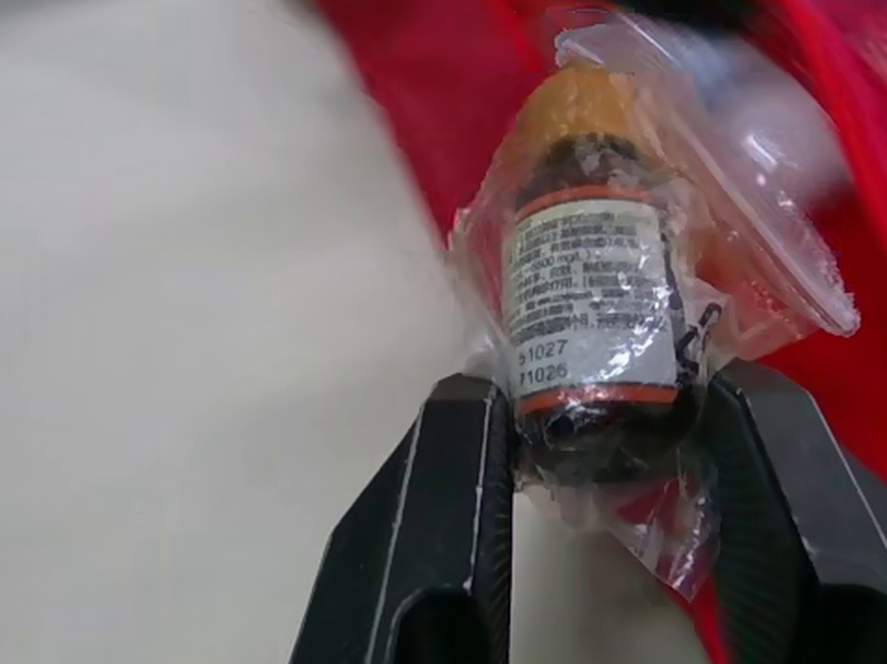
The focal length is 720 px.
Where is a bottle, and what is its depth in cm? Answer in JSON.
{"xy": [604, 338], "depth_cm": 8.2}
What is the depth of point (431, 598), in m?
0.06
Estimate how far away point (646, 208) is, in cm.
8.9
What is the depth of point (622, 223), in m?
0.09
